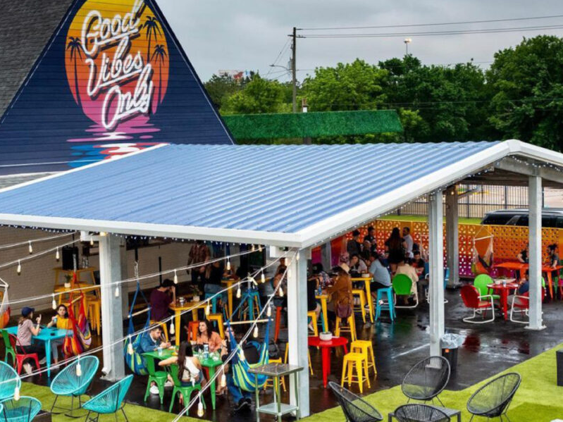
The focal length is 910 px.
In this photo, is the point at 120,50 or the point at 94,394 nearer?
the point at 94,394

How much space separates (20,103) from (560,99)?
40242 millimetres

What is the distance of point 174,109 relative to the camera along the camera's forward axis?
22.8 m

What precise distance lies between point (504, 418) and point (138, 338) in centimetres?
550

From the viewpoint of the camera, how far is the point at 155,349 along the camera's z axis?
13259 millimetres

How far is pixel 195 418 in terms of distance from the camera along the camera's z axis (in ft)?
39.8

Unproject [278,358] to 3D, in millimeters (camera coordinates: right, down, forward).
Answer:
(-47, 2426, 14846)

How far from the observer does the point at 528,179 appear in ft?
57.9

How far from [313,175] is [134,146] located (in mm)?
8047

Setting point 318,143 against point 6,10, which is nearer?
point 6,10

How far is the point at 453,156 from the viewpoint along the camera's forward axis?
580 inches

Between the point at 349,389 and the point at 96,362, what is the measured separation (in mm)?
3669

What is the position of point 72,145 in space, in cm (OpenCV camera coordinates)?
(-472, -148, 2032)

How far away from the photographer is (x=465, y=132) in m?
59.2

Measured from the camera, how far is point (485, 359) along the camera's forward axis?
581 inches

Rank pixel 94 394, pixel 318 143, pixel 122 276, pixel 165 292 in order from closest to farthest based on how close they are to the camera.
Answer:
pixel 94 394 < pixel 165 292 < pixel 122 276 < pixel 318 143

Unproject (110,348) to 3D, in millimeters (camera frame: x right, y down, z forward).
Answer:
(-2672, 2153, 14132)

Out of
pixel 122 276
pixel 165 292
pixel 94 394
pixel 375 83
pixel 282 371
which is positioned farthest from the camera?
pixel 375 83

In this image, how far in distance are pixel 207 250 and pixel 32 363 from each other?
7.42 m

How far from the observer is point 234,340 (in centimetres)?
1281

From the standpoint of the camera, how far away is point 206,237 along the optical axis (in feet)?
39.4

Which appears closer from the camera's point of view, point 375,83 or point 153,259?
point 153,259

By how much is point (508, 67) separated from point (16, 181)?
4434cm
